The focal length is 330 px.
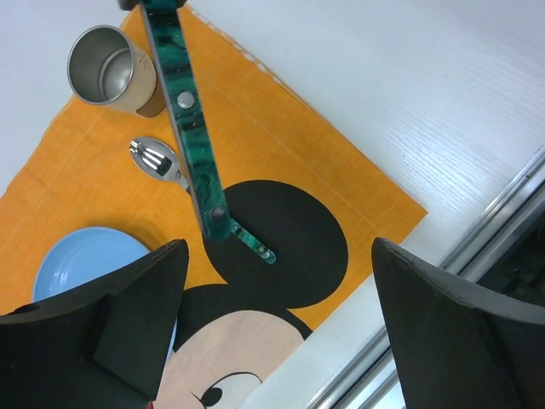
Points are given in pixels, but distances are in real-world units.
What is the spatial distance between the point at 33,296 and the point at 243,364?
0.274 metres

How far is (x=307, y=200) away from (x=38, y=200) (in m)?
0.360

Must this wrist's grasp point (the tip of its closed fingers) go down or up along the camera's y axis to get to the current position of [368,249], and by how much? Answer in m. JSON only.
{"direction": "down", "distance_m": 0.026}

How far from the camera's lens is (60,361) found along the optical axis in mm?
64

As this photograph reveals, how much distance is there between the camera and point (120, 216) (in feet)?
1.330

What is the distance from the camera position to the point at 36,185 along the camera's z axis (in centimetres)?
43.9

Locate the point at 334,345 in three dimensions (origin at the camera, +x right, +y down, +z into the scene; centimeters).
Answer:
(6.0, 14.8, 34.8)

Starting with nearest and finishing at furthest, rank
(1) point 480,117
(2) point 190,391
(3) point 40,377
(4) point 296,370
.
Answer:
1. (3) point 40,377
2. (1) point 480,117
3. (4) point 296,370
4. (2) point 190,391

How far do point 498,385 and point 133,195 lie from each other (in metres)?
0.404

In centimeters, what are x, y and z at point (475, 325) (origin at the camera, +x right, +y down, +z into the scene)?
(4.2, 2.5, 6.9)

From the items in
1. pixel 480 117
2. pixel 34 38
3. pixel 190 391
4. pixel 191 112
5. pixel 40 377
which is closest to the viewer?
pixel 40 377

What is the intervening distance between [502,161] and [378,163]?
0.114 m

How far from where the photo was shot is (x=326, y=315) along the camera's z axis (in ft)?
1.141

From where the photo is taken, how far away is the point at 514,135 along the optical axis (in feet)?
1.015

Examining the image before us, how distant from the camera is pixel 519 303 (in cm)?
7.8

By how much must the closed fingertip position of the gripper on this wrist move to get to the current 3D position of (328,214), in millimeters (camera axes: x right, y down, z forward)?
(53, -9, 198)

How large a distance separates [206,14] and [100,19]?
0.149m

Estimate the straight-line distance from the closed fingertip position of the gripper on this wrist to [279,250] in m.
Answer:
0.213

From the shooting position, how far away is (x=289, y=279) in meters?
0.357

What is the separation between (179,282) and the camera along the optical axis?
137 mm

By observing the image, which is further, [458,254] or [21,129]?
[21,129]

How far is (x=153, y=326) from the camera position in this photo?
0.357 feet

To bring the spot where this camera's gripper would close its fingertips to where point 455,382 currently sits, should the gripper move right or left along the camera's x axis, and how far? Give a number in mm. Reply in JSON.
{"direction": "right", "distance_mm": 41}

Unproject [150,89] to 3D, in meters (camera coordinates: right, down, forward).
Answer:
(-0.134, -0.122, 0.350)

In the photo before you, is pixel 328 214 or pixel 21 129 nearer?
pixel 328 214

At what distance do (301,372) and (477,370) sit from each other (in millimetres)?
322

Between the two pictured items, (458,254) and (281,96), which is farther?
(281,96)
